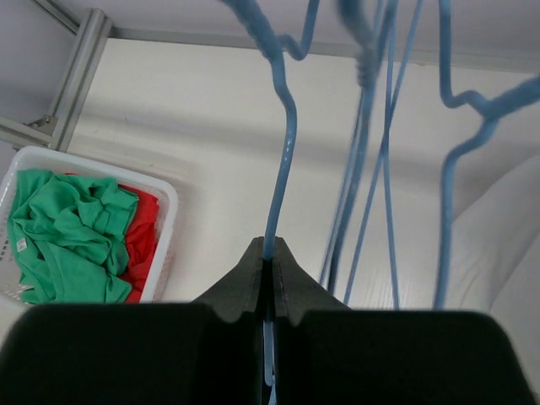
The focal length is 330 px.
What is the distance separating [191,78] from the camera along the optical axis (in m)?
0.64

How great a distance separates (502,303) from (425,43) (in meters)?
0.41

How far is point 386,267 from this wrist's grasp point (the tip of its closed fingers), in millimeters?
394

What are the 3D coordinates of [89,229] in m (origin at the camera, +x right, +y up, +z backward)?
(-0.282, -0.036, -0.507)

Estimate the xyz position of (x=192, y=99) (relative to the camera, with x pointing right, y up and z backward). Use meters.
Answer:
(-0.151, 0.206, -0.633)

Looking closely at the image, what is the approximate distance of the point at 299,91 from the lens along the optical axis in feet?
1.91

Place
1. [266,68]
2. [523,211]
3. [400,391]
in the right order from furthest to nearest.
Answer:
[266,68]
[523,211]
[400,391]

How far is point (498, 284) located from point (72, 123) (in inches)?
32.38

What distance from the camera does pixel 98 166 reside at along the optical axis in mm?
529

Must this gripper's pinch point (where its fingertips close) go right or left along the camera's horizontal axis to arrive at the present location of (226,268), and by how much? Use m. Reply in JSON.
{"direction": "left", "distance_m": 0.074}

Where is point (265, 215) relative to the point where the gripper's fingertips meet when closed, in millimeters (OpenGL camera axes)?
(-8, 3, -407)

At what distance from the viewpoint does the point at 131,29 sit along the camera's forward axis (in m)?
0.71

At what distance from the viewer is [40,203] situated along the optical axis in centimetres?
50.1

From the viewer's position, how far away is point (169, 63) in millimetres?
663

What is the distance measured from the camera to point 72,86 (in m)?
0.68

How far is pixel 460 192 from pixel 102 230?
55.6 cm

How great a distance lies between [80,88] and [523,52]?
2.664 ft

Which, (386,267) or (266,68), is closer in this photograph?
(386,267)

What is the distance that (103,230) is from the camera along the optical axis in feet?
1.72

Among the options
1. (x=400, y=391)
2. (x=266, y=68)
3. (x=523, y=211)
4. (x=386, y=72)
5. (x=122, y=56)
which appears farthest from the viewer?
(x=122, y=56)

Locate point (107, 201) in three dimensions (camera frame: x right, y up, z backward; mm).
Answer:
(-258, 9, -518)

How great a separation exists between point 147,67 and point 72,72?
16.3cm

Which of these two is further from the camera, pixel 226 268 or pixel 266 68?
pixel 266 68

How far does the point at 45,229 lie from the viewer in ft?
1.65

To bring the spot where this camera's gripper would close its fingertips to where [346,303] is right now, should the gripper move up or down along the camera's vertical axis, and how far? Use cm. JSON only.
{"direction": "down", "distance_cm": 12.9}

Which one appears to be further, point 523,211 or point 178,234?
point 178,234

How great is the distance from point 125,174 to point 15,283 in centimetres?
30.0
